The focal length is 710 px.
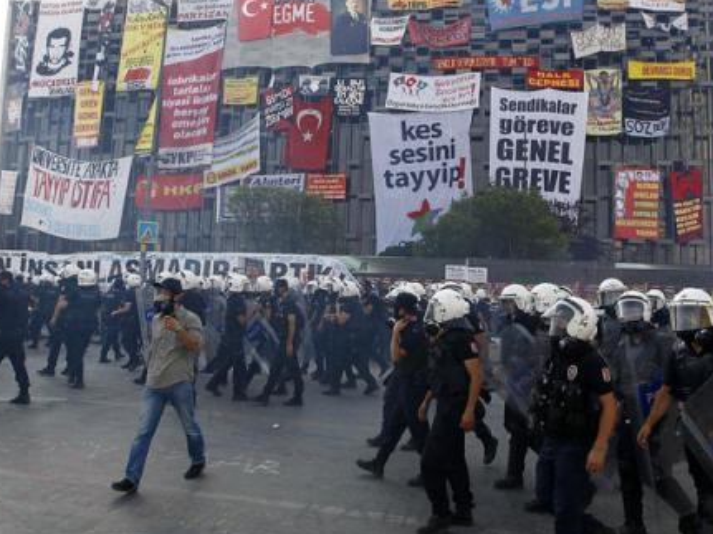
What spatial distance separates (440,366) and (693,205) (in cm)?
3990

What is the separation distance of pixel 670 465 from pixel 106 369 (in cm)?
1110

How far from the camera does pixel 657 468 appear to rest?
4820mm

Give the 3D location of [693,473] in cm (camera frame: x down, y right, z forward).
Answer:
(123, 201, 418)

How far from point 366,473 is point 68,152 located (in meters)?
47.9

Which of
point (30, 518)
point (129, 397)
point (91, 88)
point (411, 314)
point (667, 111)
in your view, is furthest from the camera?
point (91, 88)

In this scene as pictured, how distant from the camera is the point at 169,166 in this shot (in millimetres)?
44364

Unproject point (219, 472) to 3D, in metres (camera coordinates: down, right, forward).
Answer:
(1.79, -1.19, 6.38)

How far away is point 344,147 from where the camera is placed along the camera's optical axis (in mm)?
45341

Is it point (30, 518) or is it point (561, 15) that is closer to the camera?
point (30, 518)

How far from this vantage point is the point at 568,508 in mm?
3941

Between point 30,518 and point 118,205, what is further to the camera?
point 118,205

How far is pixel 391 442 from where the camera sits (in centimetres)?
629

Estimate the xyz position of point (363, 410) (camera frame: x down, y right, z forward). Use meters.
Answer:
(2.00, 0.10, 9.99)

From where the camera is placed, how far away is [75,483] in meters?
5.90

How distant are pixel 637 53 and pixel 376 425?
38629 millimetres

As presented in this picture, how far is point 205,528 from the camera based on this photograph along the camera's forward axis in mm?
4928

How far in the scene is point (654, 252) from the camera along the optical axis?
41.4 meters

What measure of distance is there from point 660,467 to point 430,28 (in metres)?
41.0

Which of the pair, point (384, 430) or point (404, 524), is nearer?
point (404, 524)

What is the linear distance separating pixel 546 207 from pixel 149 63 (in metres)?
26.7

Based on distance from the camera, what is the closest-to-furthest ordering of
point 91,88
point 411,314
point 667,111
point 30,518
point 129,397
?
point 30,518
point 411,314
point 129,397
point 667,111
point 91,88

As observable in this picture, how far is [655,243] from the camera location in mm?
41269
